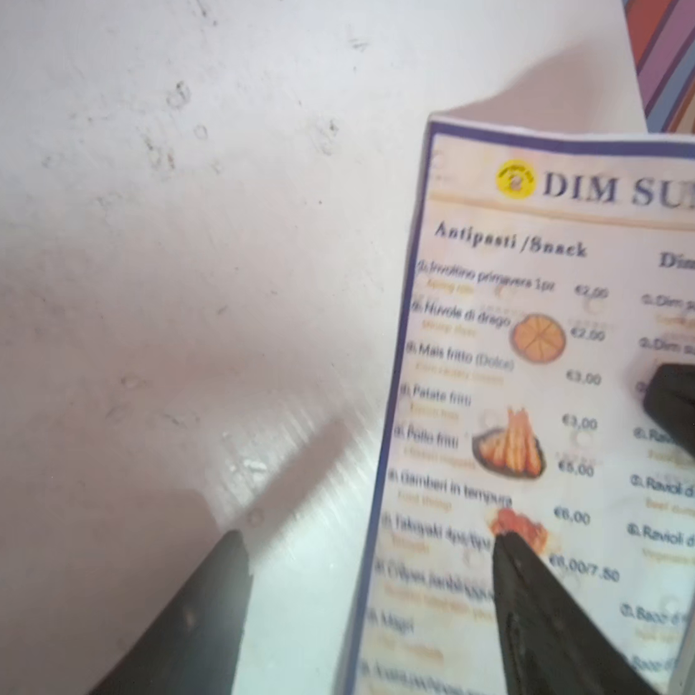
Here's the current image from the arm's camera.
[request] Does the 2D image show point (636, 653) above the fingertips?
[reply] no
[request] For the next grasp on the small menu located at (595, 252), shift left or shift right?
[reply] right
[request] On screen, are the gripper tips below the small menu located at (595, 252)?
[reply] yes
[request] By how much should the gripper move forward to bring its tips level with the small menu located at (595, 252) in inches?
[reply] about 2.9 inches
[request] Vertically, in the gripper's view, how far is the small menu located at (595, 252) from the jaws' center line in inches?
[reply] up by 1.7 inches
